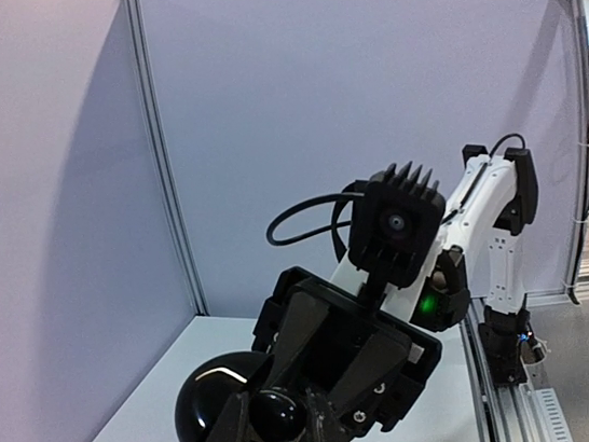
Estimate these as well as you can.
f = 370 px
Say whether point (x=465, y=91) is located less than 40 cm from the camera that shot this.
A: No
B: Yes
A: No
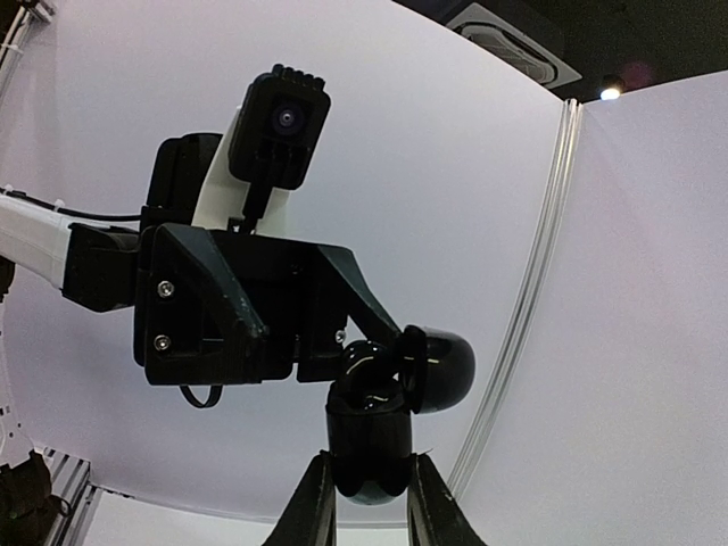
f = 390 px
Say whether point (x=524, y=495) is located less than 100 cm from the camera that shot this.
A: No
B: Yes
B: Yes
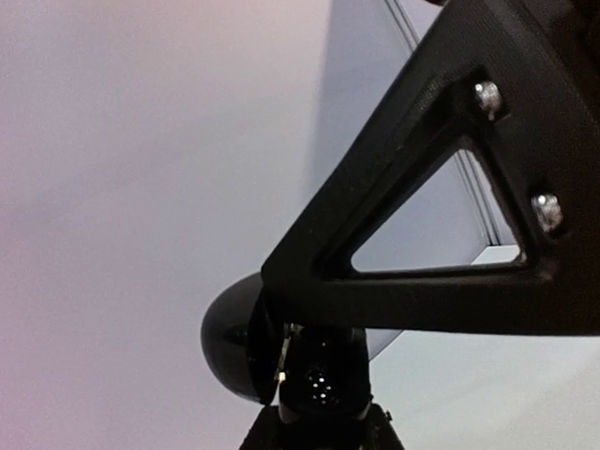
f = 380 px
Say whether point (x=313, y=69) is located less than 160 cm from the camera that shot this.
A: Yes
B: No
A: Yes
